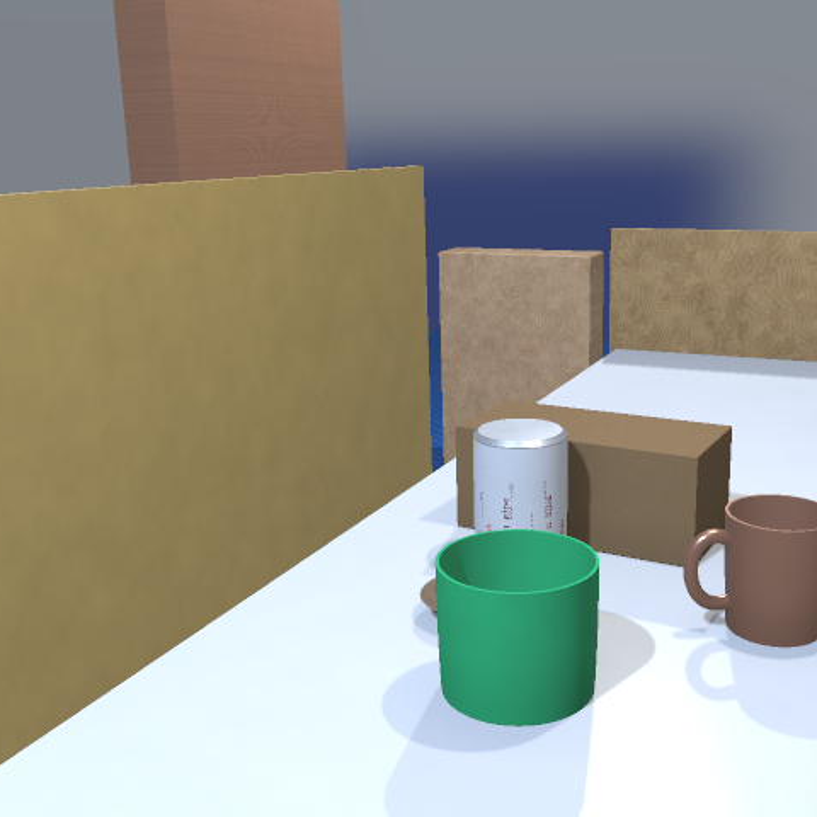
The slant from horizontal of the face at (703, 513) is 90 degrees.
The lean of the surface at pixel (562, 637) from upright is 1 degree.
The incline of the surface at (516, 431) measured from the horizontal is 0 degrees.
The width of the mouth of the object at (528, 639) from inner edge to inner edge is 9.5 cm.
